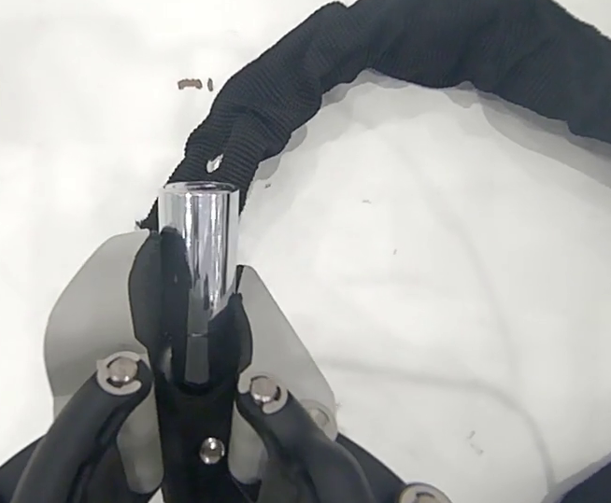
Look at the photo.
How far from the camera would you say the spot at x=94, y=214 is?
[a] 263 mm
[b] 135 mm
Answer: b
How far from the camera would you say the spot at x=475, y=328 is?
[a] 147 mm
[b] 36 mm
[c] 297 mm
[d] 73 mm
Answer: a
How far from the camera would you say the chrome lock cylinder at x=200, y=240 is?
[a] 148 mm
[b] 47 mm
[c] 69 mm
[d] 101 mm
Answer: d
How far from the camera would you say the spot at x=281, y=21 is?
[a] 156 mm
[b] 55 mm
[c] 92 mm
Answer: a
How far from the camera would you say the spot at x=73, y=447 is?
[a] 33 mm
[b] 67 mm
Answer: b
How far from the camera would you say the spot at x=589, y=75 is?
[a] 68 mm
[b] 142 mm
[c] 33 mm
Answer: b
